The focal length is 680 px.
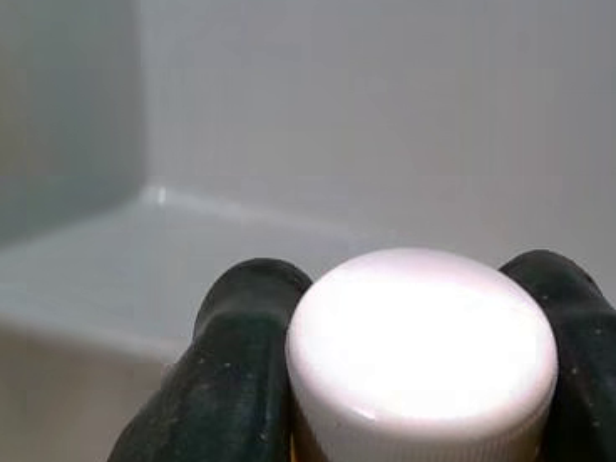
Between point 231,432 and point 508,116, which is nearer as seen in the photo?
point 231,432

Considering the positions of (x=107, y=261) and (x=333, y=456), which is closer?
(x=333, y=456)

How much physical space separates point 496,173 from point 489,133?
0.012m

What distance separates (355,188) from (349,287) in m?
0.126

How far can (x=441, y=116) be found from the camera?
181 mm

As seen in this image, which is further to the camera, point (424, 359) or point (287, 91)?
point (287, 91)

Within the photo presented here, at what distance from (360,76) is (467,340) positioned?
0.416 feet

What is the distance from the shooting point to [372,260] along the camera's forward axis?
3.11 inches

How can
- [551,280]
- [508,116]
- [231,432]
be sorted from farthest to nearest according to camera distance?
[508,116] > [551,280] > [231,432]

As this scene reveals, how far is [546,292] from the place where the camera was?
8.0 centimetres

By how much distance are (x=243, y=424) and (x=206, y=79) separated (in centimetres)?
15.4

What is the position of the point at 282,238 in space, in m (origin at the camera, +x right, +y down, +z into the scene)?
(-0.008, 0.002, 0.206)

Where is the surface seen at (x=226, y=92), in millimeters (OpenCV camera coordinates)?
(-23, -40, 200)

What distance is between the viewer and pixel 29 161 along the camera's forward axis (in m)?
0.210

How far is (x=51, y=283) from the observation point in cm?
18.6

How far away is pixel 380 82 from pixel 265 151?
0.139 ft

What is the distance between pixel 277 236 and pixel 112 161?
57 mm

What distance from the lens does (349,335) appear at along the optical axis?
2.73 inches

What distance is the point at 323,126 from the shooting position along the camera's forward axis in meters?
0.195

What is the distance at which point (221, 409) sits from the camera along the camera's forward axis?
2.44 inches

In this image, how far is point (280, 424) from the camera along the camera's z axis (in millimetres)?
64

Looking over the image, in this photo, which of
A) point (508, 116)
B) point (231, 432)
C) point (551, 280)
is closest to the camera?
point (231, 432)

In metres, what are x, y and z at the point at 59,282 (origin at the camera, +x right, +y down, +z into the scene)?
(-0.067, 0.014, 0.187)
